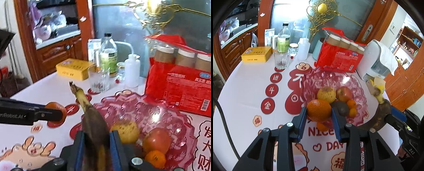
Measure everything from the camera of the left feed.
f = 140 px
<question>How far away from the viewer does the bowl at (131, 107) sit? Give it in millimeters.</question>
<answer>Maybe 397 millimeters.</answer>
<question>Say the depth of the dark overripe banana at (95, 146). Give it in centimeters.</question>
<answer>It's 10.5 centimeters away.</answer>
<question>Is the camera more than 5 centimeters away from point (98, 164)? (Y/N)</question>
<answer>Y</answer>
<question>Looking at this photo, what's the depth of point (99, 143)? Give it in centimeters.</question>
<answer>About 10.6 centimeters from the camera.</answer>
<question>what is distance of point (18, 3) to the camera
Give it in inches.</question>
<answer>Point (18, 3) sits about 36.0 inches away.</answer>
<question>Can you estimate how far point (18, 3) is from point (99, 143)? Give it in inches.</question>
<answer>They're about 53.0 inches apart.</answer>
